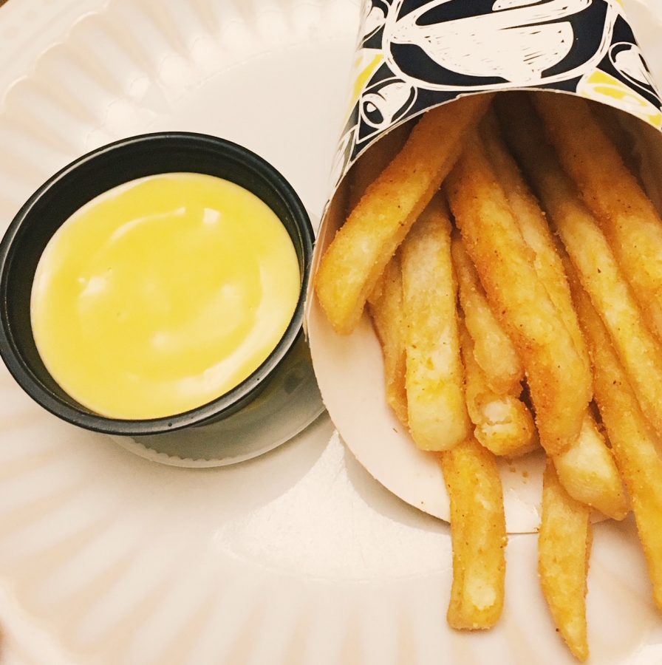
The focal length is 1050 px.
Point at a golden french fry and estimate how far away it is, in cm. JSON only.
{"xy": [520, 298], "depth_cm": 19.4}
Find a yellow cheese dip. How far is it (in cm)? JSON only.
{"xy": [164, 295], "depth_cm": 23.0}
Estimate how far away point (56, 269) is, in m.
0.238
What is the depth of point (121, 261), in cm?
23.5
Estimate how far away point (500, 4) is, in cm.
20.0
